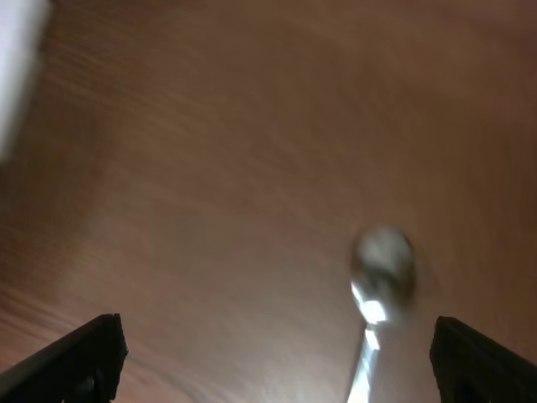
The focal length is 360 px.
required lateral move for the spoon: Right.
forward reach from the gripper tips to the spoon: 14.2 cm.
